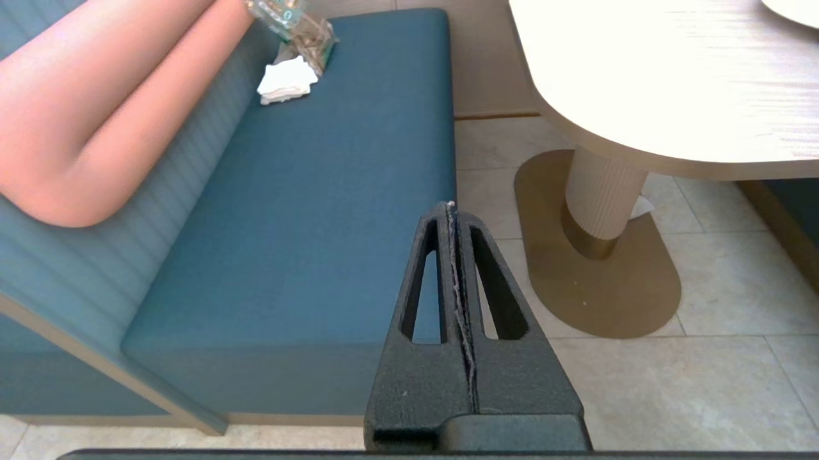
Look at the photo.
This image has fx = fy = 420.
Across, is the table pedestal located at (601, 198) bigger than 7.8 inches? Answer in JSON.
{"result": true}

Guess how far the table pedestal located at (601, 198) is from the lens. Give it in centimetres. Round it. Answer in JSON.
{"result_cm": 106}

